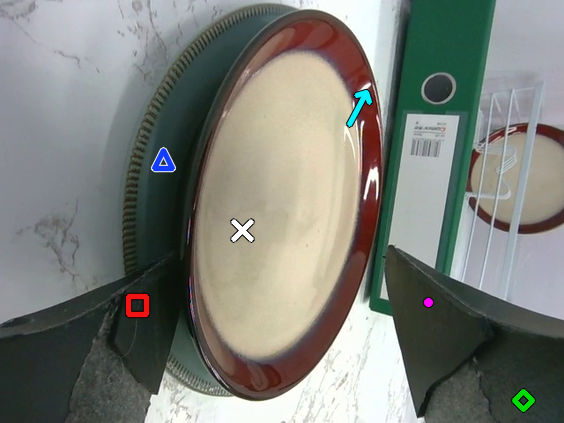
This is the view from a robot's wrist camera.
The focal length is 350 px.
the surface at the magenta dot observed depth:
101 millimeters
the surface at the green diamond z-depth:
64 millimeters
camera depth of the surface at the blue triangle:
130 millimeters
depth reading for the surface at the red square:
103 millimeters
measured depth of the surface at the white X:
184 millimeters
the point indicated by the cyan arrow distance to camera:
252 millimeters
